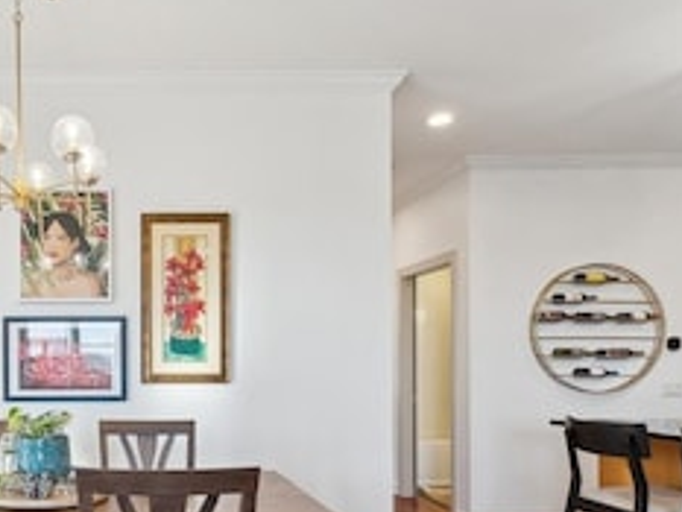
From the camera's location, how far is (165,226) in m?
3.62

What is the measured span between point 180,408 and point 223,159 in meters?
1.31

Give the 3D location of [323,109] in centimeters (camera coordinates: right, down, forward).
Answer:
(-16, -72, 396)

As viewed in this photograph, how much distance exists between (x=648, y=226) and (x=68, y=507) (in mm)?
5032

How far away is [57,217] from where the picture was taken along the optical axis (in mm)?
3462

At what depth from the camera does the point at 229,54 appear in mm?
3601

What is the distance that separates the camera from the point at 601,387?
18.7 feet

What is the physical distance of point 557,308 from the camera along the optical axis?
5733 mm

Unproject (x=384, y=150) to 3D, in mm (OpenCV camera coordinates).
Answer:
(151, -507, 4023)

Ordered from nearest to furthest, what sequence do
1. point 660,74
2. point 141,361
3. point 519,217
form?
point 141,361
point 660,74
point 519,217

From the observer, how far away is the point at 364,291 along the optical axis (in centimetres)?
386

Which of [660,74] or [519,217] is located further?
[519,217]

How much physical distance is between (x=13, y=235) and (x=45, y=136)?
1.78 ft

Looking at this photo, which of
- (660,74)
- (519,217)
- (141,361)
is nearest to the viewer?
(141,361)

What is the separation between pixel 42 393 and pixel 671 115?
4.07m

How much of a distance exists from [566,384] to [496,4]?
309 centimetres

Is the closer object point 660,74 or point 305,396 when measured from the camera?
point 305,396

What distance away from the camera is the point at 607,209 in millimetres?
5937

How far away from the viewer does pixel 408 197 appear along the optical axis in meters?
6.52

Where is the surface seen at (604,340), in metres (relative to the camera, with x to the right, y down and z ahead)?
(1.74, 0.68, 5.77)

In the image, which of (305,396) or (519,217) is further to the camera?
(519,217)

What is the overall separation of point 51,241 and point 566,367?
12.6ft

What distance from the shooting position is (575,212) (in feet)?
19.3
